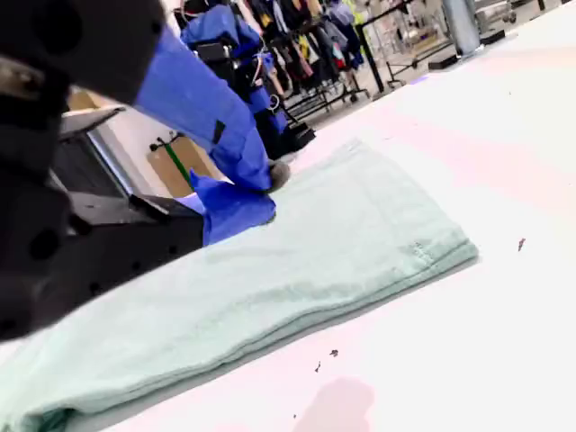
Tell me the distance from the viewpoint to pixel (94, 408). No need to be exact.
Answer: About 12 in.
